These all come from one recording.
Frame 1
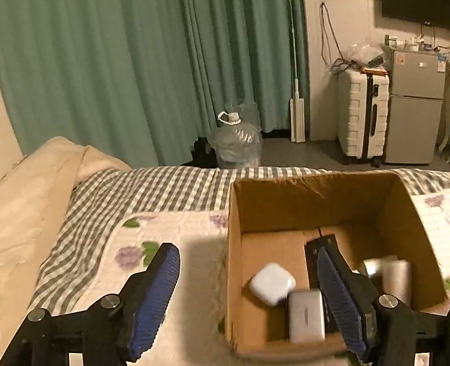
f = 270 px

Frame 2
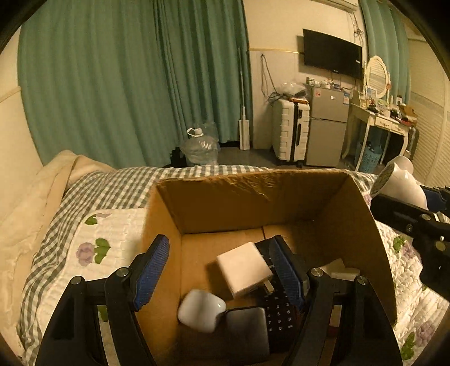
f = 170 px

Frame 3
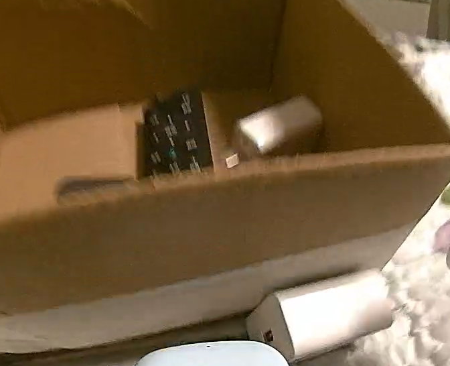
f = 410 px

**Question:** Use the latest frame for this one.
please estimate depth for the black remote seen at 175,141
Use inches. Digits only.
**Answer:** 9.9

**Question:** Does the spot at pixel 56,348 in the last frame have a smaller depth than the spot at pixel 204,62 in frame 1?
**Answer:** Yes.

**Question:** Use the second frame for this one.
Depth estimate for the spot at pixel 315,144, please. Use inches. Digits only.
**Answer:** 55.1

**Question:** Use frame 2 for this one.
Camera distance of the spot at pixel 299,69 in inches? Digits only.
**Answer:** 51.0

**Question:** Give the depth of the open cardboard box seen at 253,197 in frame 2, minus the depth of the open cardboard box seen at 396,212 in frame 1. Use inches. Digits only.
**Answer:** -4.3

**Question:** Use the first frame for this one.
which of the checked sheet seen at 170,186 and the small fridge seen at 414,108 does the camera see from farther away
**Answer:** small fridge

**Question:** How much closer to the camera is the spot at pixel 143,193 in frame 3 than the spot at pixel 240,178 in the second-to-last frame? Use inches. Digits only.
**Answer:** 2.3

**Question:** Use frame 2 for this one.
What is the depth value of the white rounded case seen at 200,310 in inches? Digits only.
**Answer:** 5.8

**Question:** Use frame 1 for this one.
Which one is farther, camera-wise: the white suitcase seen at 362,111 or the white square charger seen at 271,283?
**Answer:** white suitcase

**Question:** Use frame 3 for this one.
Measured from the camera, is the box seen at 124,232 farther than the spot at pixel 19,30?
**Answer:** No.

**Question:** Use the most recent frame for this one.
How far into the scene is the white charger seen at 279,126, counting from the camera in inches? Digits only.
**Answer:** 9.2

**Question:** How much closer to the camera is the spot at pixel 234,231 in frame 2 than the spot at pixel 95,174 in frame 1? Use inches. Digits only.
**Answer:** 14.9

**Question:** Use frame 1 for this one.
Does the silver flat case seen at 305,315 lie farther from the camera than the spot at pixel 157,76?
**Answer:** No.

